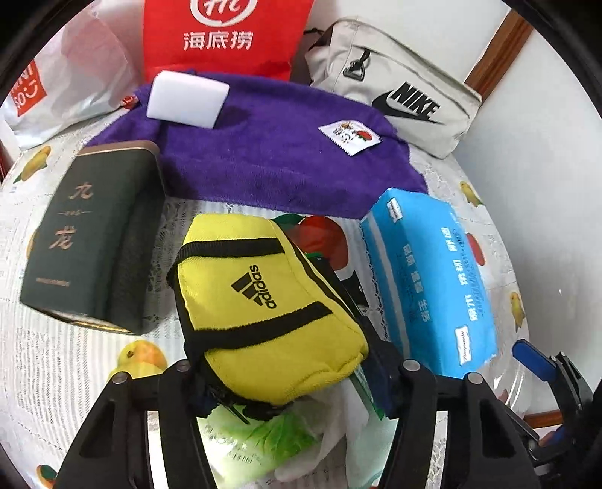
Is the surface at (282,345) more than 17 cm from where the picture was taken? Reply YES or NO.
NO
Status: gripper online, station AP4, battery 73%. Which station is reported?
The reported station is AP4.
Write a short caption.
A black gripper reaches around a yellow Adidas pouch on a cluttered table.
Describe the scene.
A black gripper is positioned around a yellow Adidas pouch above a table with a fruit-patterned cover. Around it are a dark green box, a blue packet, a purple cloth with a white block and a small sachet on it, and several bags. A red Haidilao bag and a pale Nike bag stand at the back.
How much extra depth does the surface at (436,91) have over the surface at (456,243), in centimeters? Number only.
10.0
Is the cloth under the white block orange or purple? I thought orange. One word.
Purple
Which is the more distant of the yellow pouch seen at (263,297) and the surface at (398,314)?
surface at (398,314)
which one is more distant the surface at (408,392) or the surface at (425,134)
surface at (425,134)
